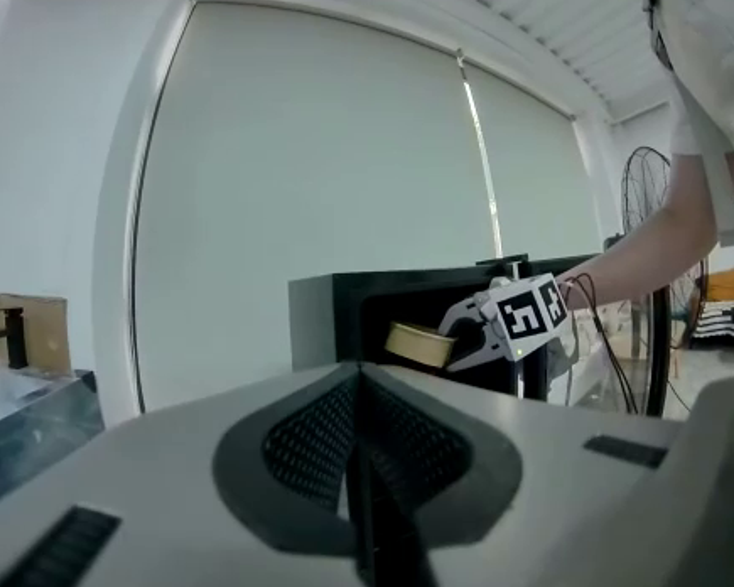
What's the z-distance of the point at (x=351, y=351) from the camera? Answer: approx. 32.7cm
Estimate depth: the point at (x=255, y=181). Answer: approx. 85.8cm
Estimate the camera's range to the point at (x=576, y=144). Answer: approx. 191.0cm
Where along the depth axis is the point at (x=358, y=469), counting from the camera? Answer: approx. 33.7cm
ok so the point at (x=169, y=176) and the point at (x=498, y=29), which one is further away from the camera in this shot Answer: the point at (x=498, y=29)
Quick check: how far is the point at (x=169, y=176) from the point at (x=351, y=351)? Answer: approx. 95.8cm
